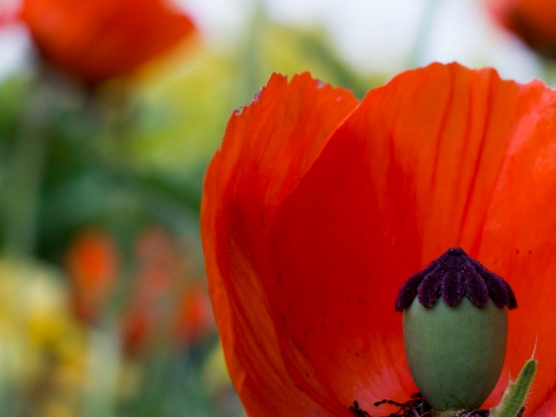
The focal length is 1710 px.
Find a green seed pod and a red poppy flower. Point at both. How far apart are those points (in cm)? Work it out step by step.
Green seed pod: pixel (455, 330), depth ≈ 28.2 cm
Red poppy flower: pixel (408, 208), depth ≈ 30.9 cm
Gap in the image plane ≈ 2.3 cm
Depth gap = 30.9 - 28.2 = 2.7 cm
Distance = √(gap in the image plane² + depth gap²) = √(2.3² + 2.7²) = 3.5 cm
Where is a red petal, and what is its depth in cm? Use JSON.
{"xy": [245, 254], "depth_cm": 30.2}
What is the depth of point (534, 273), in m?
0.30
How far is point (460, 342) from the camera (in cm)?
28.3
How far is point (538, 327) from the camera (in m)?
0.30
